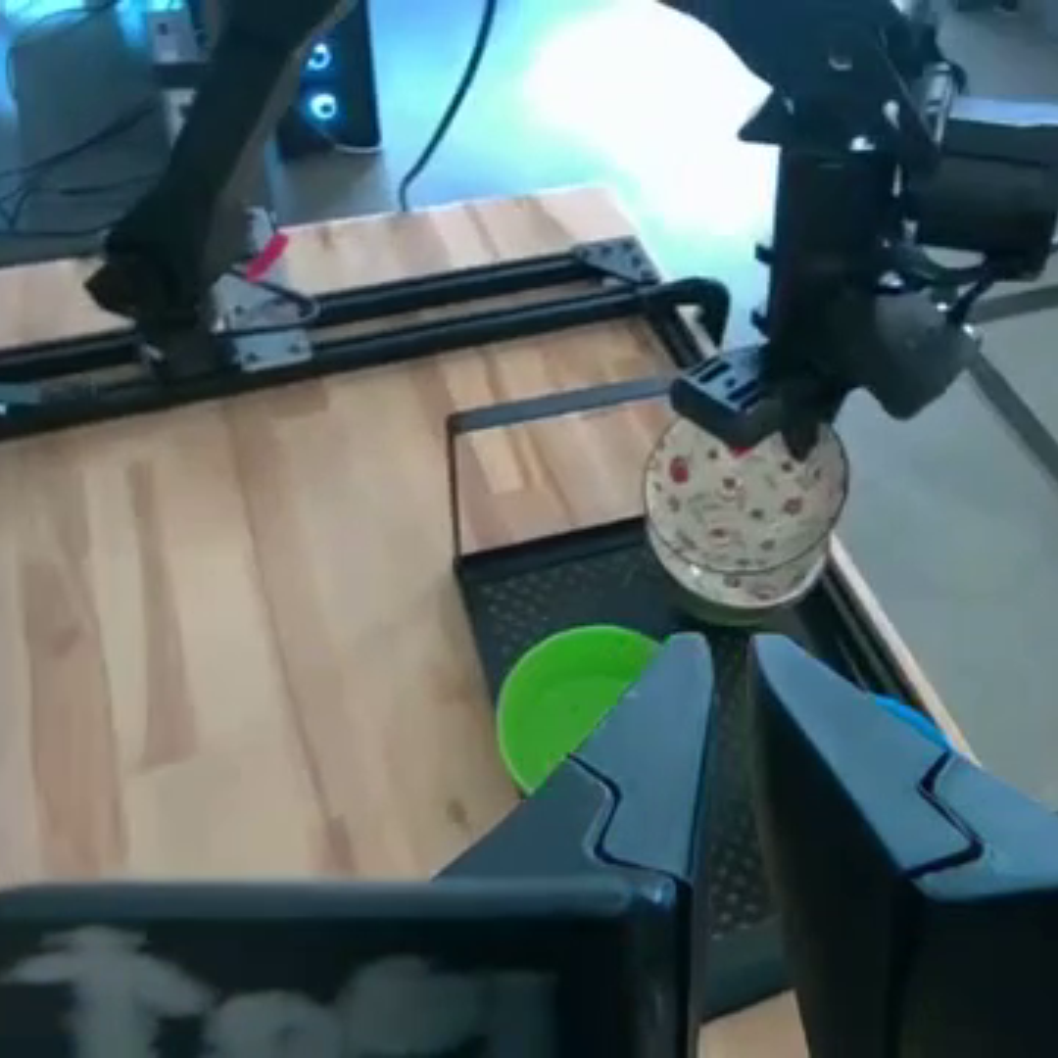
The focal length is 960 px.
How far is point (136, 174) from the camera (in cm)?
184.6
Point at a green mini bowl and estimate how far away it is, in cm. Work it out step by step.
Pixel: (568, 677)
Endpoints: (502, 757), (612, 628)
Span in pixels = √((612 − 502)² + (757 − 628)²) = 170 px
Physical span ≈ 10.0 cm
Distance from the camera = focal length × physical span ÷ span in pixels = 960 × 10.0 ÷ 170 = 56.5 cm
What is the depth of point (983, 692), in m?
1.62
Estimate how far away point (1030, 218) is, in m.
0.43
